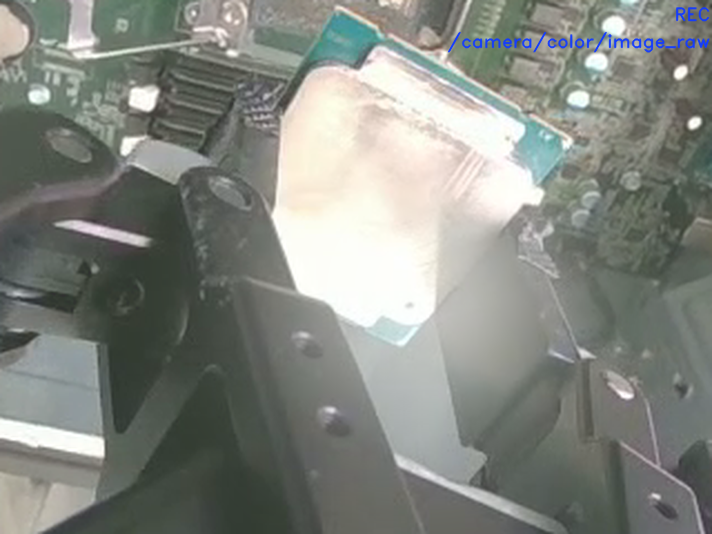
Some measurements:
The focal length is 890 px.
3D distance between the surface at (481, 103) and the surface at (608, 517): 2.8 inches.
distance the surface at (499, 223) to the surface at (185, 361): 2.8 inches.
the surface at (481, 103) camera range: 5.5 inches.
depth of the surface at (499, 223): 5.9 inches.
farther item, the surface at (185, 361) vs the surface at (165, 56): The surface at (165, 56).
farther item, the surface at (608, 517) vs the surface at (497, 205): The surface at (497, 205).
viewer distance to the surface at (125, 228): 4.1 inches.
